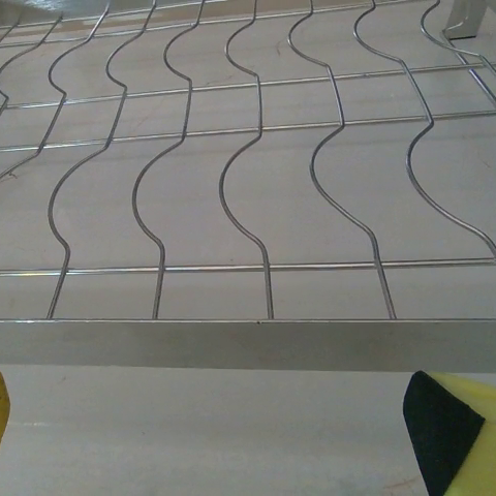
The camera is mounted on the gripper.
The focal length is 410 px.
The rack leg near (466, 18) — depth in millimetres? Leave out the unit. 270
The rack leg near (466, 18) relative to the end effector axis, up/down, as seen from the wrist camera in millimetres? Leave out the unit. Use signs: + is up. 89
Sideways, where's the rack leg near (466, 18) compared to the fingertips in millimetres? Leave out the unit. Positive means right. 174
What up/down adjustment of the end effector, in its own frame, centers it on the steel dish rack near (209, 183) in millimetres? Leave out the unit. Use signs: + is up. 2
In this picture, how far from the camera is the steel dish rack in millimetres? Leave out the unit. 228
